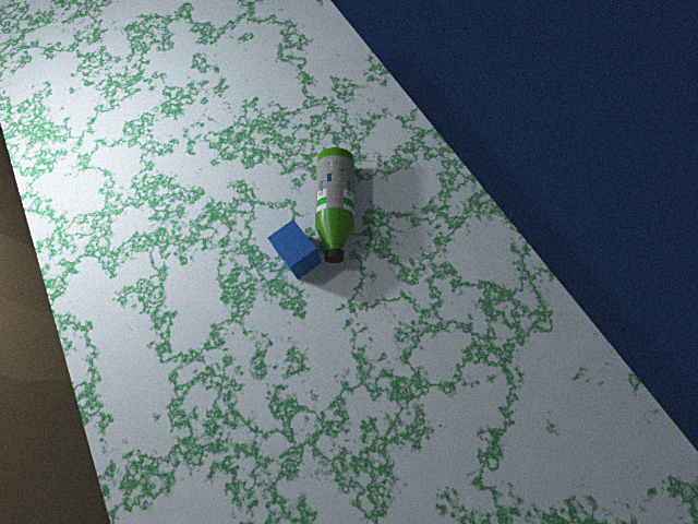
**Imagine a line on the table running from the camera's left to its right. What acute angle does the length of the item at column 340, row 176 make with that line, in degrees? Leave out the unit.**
90

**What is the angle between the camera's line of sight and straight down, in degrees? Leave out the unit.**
21

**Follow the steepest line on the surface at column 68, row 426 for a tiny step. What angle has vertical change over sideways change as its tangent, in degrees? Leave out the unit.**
90

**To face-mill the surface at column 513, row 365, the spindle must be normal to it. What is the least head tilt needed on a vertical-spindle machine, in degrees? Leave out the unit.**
0

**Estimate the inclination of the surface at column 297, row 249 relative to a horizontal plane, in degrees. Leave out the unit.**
0

